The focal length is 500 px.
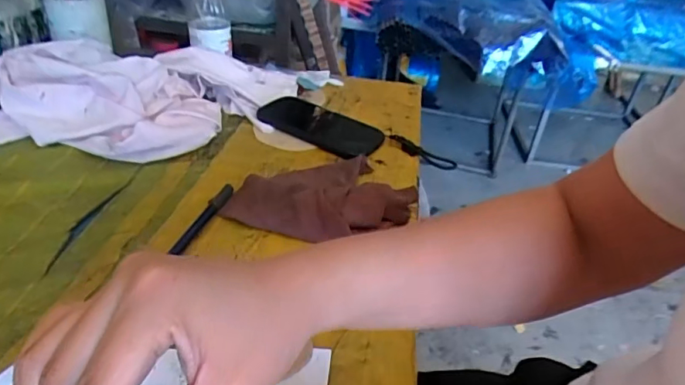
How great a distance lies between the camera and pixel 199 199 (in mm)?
515

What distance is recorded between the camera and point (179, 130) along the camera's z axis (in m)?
0.579

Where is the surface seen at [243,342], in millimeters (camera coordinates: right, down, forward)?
(-40, 60, 200)

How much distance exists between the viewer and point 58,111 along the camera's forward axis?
58.6 cm

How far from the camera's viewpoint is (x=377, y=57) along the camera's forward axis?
7.145 feet

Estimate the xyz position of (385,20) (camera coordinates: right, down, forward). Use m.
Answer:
(0.128, -0.515, 1.483)

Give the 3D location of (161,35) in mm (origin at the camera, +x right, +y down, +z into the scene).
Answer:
(-372, -322, 1018)

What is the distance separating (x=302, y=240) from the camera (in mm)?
477

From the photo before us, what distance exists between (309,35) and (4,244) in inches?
27.98

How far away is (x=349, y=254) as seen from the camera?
0.835 feet

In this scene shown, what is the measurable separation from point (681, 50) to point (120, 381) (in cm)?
209.2

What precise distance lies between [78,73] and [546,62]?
124.5 cm

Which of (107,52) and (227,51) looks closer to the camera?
(107,52)

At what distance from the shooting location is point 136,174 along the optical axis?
1.761 feet

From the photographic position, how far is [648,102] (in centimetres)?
241.0

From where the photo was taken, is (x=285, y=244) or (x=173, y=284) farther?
(x=285, y=244)

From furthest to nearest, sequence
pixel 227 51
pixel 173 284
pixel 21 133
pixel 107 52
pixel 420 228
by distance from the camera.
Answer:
pixel 227 51
pixel 107 52
pixel 21 133
pixel 420 228
pixel 173 284

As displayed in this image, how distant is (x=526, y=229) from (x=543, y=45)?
4.131ft

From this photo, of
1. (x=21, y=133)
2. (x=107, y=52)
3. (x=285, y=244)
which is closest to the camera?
(x=285, y=244)

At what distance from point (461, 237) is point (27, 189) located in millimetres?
446

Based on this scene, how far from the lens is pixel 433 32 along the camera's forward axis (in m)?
1.404

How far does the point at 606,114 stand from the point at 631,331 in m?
2.076

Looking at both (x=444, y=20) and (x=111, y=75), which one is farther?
(x=444, y=20)
